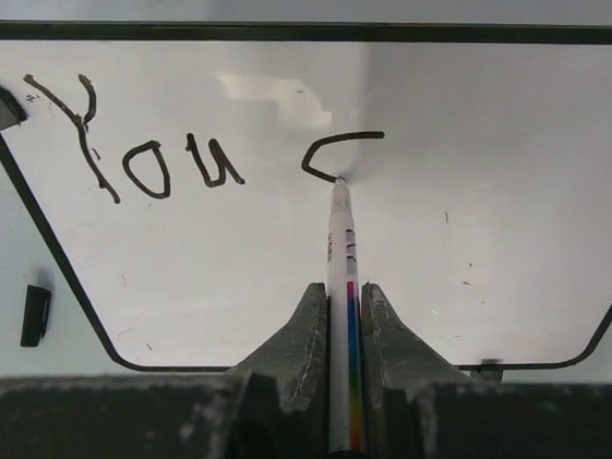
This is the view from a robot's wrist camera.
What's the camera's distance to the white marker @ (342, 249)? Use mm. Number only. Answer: 157
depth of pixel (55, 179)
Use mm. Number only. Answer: 210
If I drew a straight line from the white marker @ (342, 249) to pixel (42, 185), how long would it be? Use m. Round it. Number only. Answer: 0.14
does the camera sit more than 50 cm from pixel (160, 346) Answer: no
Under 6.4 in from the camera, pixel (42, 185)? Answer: no
